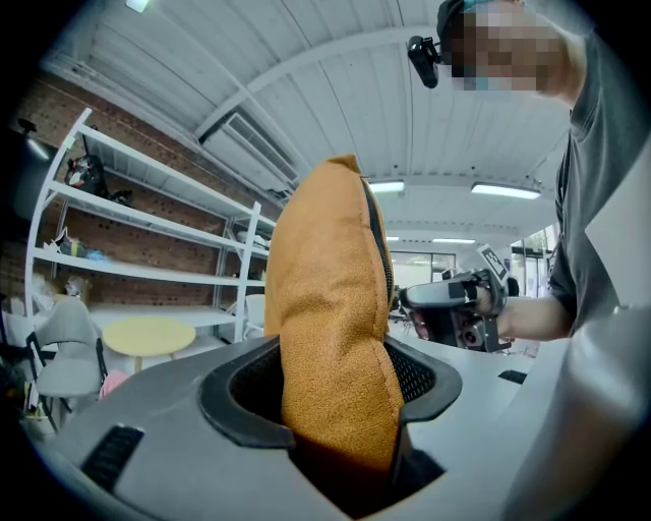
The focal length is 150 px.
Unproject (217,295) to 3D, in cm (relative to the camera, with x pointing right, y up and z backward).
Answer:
(-155.0, -51.3, -184.9)

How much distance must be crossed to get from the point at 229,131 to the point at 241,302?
197.3 cm

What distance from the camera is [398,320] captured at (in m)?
4.803

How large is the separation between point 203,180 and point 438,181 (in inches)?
131.21

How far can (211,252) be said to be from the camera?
1817 millimetres

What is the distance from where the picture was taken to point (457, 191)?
84.29 inches

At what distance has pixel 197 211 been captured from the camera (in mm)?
1574

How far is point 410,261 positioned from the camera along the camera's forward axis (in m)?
5.327

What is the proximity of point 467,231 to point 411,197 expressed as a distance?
2.082 metres

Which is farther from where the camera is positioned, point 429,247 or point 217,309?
point 429,247

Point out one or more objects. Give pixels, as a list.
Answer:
- pillow (330, 326)

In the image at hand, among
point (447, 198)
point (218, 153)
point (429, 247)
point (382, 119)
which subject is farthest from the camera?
point (429, 247)

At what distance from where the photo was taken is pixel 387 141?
1.572 metres

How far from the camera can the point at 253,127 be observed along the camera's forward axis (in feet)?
4.355

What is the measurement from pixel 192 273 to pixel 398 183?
290.1cm

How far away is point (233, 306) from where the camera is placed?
163.7 centimetres

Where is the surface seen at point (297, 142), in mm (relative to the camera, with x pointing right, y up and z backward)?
(-411, 1558, -1758)

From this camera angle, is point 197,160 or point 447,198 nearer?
point 197,160
